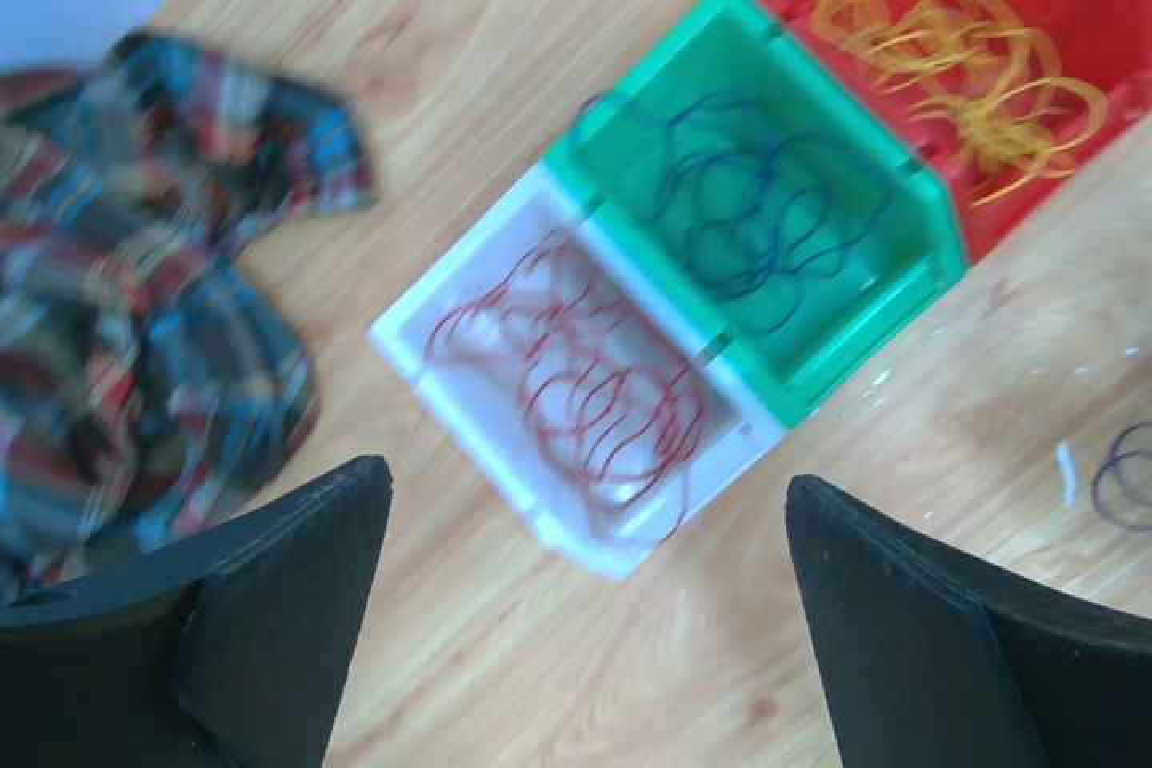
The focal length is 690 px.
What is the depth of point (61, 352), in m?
0.412
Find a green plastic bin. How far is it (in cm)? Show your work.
Location: (728, 52)
Edges: (634, 69), (888, 337)
Size in pixels = √((888 - 634)² + (337 - 69)²) = 369 px
Actual size ≈ 18.1 cm
Distance = focal length · actual size / size in pixels = 690 · 18.1 / 369 = 33.8 cm
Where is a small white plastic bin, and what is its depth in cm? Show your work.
Location: (469, 400)
Edges: (454, 246), (691, 516)
Size in pixels = √((691 - 454)² + (516 - 246)²) = 359 px
Actual size ≈ 17.9 cm
Distance = focal length · actual size / size in pixels = 690 · 17.9 / 359 = 34.4 cm
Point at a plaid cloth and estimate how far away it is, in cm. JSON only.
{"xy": [108, 408], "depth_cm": 40.5}
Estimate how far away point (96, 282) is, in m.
0.394
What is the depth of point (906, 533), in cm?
10.4
